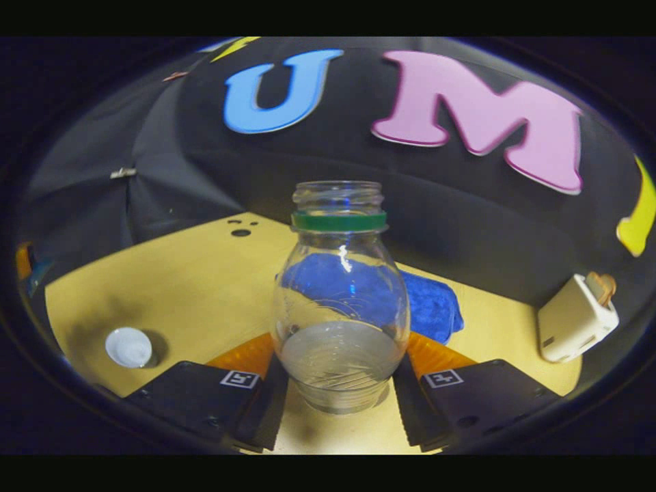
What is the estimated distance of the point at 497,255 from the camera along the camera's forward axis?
410 millimetres

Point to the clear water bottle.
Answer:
(339, 301)

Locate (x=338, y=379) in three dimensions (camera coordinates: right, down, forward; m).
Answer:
(0.004, 0.066, 0.082)

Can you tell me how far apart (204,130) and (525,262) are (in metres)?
1.008

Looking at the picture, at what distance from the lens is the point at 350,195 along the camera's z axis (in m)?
0.081

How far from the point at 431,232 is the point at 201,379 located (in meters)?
0.511

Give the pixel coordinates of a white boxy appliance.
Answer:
(575, 317)

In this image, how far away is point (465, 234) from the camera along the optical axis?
43.3 cm

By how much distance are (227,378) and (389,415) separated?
0.219 metres

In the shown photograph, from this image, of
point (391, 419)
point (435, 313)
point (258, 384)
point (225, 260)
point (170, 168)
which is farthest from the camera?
point (170, 168)

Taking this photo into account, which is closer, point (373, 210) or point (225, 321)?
point (373, 210)

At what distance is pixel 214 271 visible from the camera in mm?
416

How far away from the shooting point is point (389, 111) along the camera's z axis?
0.368 meters

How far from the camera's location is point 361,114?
398 millimetres

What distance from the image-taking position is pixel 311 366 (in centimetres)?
8.4

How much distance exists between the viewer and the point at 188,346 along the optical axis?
0.777ft

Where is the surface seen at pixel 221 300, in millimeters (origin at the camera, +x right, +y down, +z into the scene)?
(-182, 100, 340)

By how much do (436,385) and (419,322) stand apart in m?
0.284

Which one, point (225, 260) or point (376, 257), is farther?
point (225, 260)
